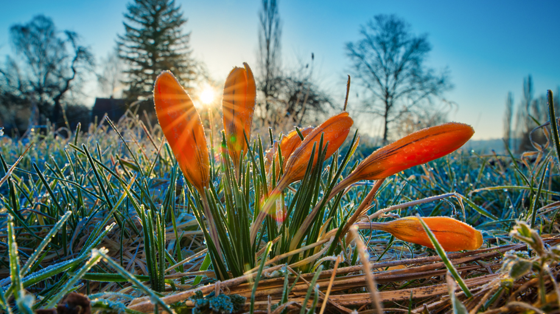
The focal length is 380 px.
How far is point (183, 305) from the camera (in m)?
0.14
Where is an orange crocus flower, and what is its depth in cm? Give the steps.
Position in the image: (400, 159)
Edges: (293, 239), (465, 124)
Apparent span = sqrt((465 - 293)^2 + (239 - 124)^2) = 207 px
Real span: about 7.5 cm
Distance = focal length * real span / apparent span = 380 * 7.5 / 207 = 13.8 cm
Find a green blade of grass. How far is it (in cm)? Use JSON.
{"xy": [167, 309], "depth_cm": 10.9}
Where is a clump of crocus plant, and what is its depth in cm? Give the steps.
Position in the image: (291, 170)
Edges: (175, 155), (480, 234)
Apparent span = sqrt((480 - 175)^2 + (234 - 155)^2) = 315 px
Real span: about 12.4 cm
Distance = focal length * real span / apparent span = 380 * 12.4 / 315 = 15.0 cm
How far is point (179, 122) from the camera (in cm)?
13.1
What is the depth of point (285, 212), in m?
0.16
